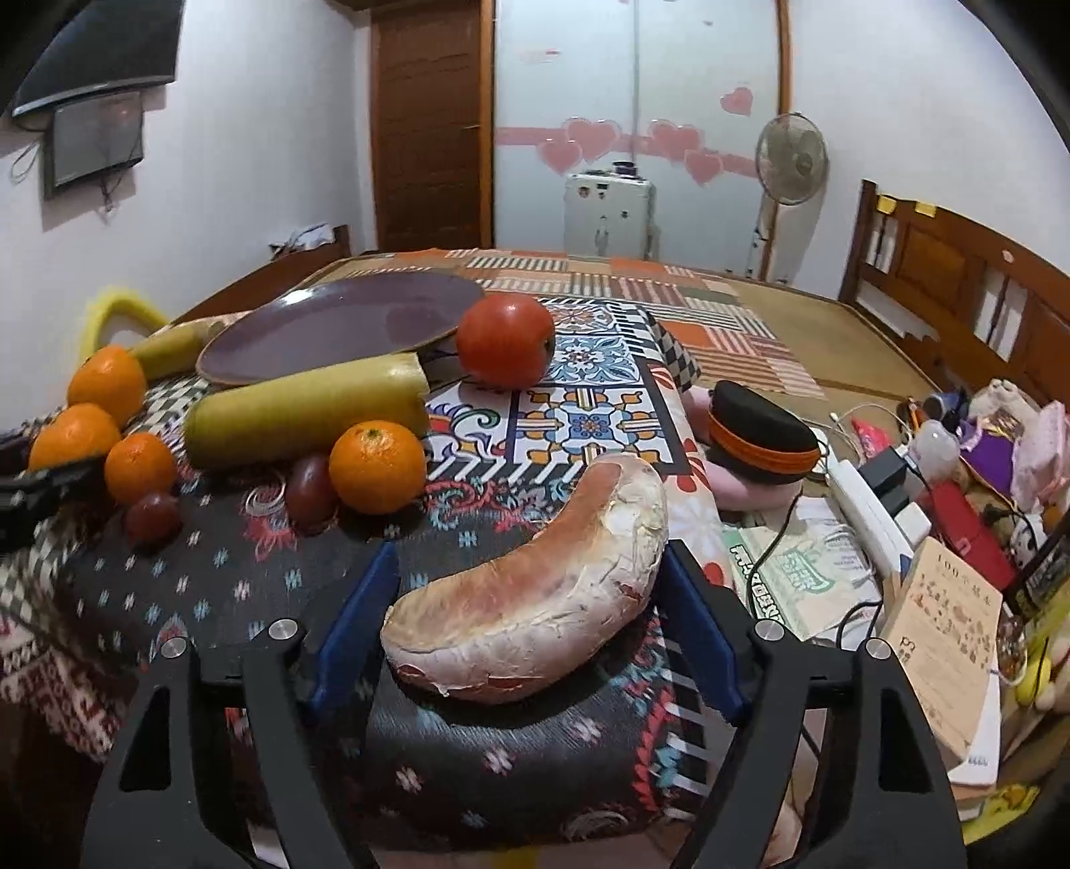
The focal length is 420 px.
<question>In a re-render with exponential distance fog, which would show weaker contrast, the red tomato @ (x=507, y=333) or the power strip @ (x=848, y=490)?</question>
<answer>the power strip</answer>
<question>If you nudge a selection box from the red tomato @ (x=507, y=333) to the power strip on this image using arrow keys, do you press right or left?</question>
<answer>right</answer>
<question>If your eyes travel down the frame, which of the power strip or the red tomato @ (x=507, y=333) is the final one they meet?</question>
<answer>the power strip</answer>
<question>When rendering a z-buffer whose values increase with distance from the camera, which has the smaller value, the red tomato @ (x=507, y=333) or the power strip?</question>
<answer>the red tomato</answer>
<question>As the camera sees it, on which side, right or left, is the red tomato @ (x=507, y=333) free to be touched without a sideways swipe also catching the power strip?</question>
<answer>left</answer>
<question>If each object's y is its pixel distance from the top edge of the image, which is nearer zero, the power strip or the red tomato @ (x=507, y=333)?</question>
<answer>the red tomato</answer>
